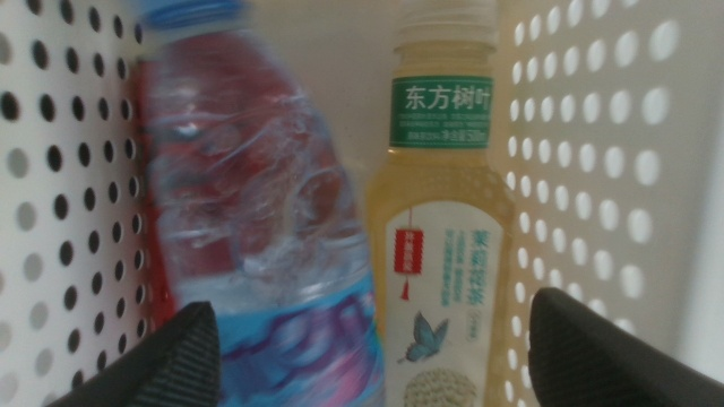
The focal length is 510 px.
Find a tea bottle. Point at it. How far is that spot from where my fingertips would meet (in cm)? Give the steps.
Where the fingertips would meet: at (379, 337), depth ≈ 11.9 cm
Tea bottle: at (440, 236), depth ≈ 18.5 cm
Forward = object depth - fingertip depth = 18.5 - 11.9 = 6.6 cm
Right of the fingertips ≈ 2.4 cm
Down from the fingertips ≈ -1.9 cm
Distance = sqrt(forward^2 + right^2 + down^2) = sqrt(6.6^2 + 2.4^2 + (-1.9)^2) = 7.3 cm
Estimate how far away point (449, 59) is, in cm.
18.4
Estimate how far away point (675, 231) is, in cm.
15.1
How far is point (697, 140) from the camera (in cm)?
14.1
